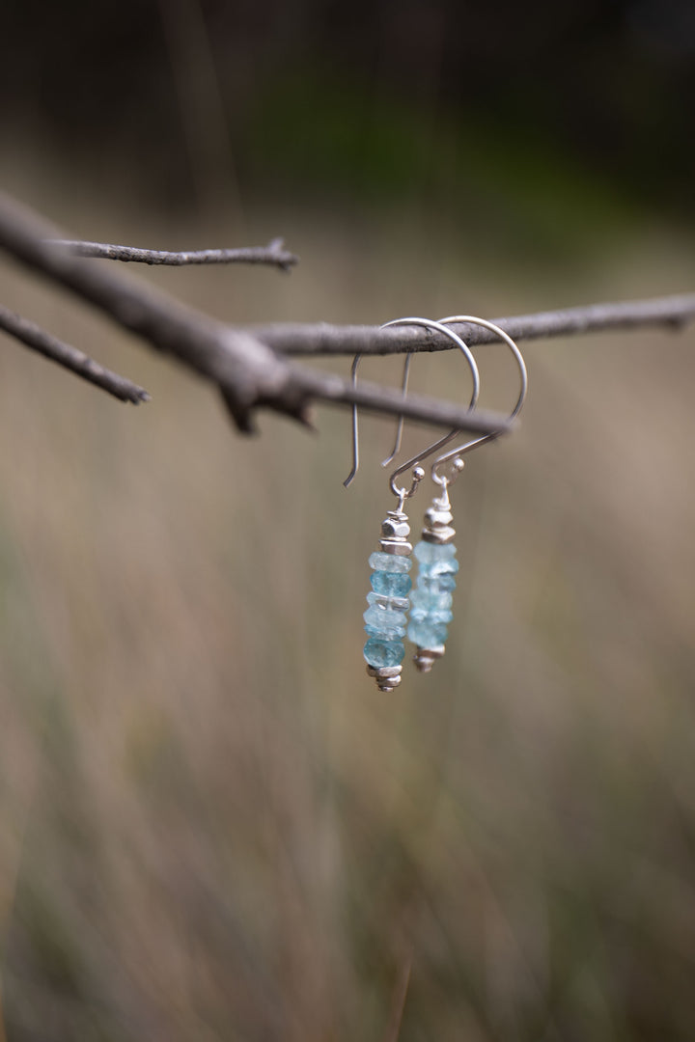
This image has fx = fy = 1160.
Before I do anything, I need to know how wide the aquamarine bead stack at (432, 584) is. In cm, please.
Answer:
Somewhere near 0.4cm.
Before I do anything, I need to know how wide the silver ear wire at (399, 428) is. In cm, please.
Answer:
Somewhere near 1.3cm.
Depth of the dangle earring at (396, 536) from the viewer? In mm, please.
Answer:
132mm from the camera.
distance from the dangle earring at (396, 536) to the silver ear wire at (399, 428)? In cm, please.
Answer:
1.7cm or so.
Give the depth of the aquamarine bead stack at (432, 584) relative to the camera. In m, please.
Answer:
It's roughly 0.136m from the lens.
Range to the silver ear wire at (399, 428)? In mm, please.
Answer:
143mm from the camera.
